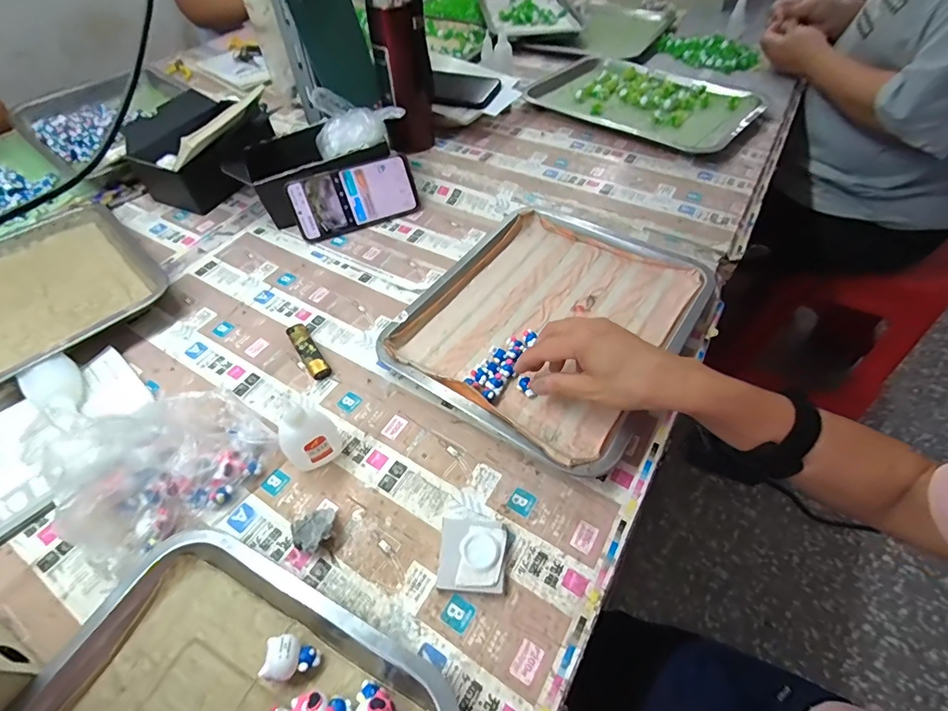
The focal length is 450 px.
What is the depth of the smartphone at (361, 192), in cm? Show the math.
Edges: (294, 214), (414, 180)
Physical size parallel to the image plane: about 16.7 cm
Apparent size = sqrt((414 - 294)^2 + (214 - 180)^2) = 125 px
Distance from the camera = focal length * physical size / apparent size = 450 * 16.7 / 125 = 60.1 cm
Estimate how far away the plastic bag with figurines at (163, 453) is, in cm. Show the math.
Edges: (23, 448), (277, 448)
Physical size parallel to the image plane: about 19.7 cm
Apparent size = 277 - 23 = 254 px
Distance from the camera = focal length * physical size / apparent size = 450 * 19.7 / 254 = 34.9 cm
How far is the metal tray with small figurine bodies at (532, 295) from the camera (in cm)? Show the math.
Edges: (389, 322), (615, 465)
Physical size parallel to the image plane: about 29.1 cm
Apparent size = sqrt((615 - 389)^2 + (465 - 322)^2) = 267 px
Distance from the camera = focal length * physical size / apparent size = 450 * 29.1 / 267 = 49.0 cm
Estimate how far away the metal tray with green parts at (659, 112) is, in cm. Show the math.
Edges: (540, 80), (745, 129)
Physical size parallel to the image plane: about 34.3 cm
Apparent size = sqrt((745 - 540)^2 + (129 - 80)^2) = 211 px
Distance from the camera = focal length * physical size / apparent size = 450 * 34.3 / 211 = 73.2 cm
